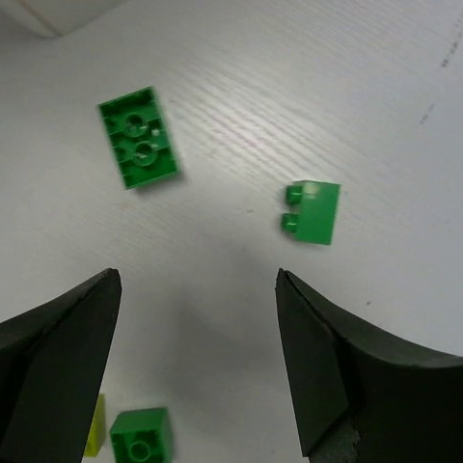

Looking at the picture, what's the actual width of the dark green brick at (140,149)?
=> 3.1 centimetres
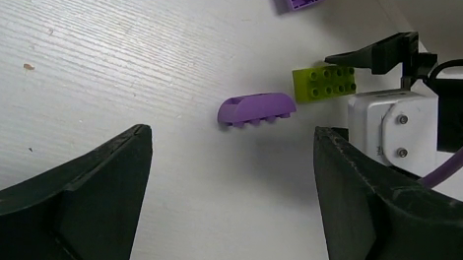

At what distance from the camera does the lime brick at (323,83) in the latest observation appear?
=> 38.0 centimetres
